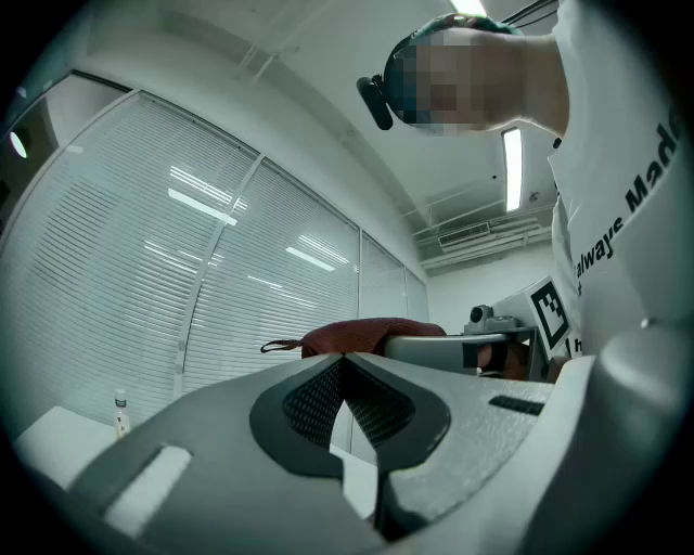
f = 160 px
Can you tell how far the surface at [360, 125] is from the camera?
1.51m or so.
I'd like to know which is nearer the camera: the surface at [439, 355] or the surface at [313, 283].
The surface at [439, 355] is closest.
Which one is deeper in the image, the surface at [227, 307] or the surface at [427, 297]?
That would be the surface at [427, 297].
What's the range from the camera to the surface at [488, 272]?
Depth: 2.34m.
